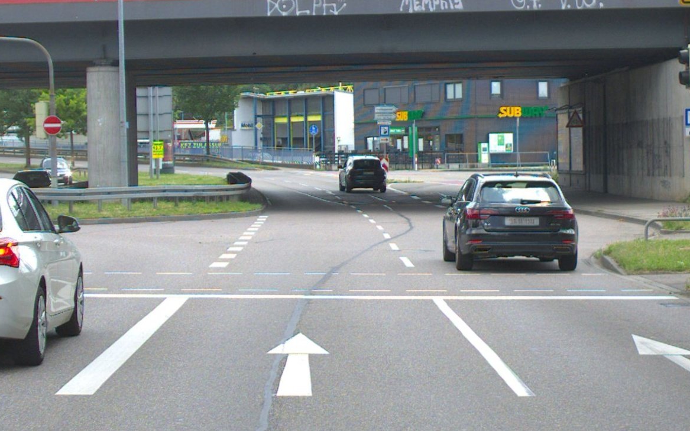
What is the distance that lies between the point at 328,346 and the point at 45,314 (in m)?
3.11

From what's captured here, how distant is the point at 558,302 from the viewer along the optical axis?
22892 millimetres

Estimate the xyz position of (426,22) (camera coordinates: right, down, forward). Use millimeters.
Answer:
(2765, -6492, 68625)

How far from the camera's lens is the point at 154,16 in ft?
222

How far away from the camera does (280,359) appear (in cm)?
1586

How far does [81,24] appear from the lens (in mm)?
69992

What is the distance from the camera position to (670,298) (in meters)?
23.6

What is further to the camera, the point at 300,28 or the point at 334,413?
the point at 300,28

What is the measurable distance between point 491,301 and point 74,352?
772cm

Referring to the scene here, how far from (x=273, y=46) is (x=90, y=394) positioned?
56308 mm

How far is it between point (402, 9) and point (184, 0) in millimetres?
7290

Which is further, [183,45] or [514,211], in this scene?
[183,45]

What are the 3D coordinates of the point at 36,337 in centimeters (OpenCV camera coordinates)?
(-225, 88, 1482)

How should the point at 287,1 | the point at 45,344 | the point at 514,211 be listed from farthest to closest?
the point at 287,1
the point at 514,211
the point at 45,344

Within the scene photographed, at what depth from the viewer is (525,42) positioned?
68331 mm

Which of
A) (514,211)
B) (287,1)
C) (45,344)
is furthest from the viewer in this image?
(287,1)

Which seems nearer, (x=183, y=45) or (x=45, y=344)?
(x=45, y=344)

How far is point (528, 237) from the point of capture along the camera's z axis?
28396 millimetres

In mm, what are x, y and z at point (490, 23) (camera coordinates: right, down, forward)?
(4916, -6457, 68364)

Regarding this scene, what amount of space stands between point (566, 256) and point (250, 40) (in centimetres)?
4111

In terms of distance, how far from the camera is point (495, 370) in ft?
50.2

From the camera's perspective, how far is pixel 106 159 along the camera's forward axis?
69264 millimetres

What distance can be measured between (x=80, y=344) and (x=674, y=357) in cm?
498
